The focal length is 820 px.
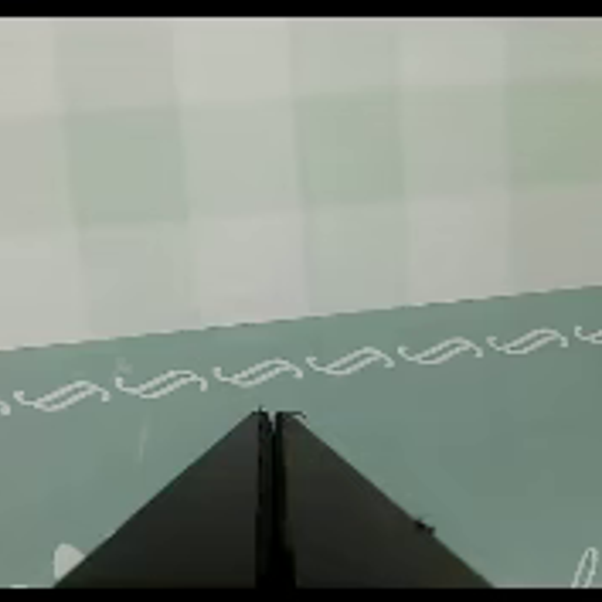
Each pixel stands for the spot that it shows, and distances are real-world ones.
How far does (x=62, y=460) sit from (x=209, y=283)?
0.270ft

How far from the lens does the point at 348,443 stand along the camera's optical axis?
308 mm

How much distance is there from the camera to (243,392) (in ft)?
0.977

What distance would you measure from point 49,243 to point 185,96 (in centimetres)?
6.8

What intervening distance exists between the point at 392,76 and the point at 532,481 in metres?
0.165

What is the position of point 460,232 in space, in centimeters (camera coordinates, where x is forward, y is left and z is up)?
(30.4, -5.9, 2.5)

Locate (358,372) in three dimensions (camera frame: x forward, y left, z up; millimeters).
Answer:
(305, -21, -27)

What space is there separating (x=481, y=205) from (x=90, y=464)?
0.171 metres

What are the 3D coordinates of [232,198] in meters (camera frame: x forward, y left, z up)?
(0.287, 0.024, 0.036)

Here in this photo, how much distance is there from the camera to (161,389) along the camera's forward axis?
0.959 feet

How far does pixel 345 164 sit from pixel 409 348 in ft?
0.237

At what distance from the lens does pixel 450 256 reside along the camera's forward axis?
11.98 inches

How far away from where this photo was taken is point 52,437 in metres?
0.288

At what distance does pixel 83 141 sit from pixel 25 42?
0.036 m

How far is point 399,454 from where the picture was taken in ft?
1.024

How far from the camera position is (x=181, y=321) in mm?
290

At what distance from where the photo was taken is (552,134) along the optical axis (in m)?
0.304

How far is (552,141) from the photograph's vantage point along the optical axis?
30.5 cm
